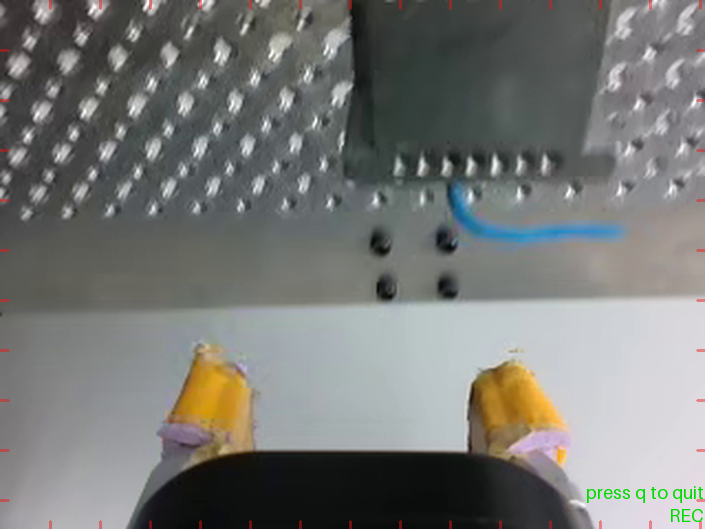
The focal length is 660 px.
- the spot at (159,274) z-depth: 12.8 inches
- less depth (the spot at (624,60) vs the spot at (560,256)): The spot at (624,60)
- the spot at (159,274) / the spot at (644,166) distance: 8.8 inches
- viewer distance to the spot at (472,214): 11.3 inches
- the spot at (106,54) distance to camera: 9.7 inches
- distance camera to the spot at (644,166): 10.4 inches
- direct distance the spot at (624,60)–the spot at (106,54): 7.3 inches
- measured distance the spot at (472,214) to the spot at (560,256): 1.9 inches
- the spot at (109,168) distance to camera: 11.1 inches
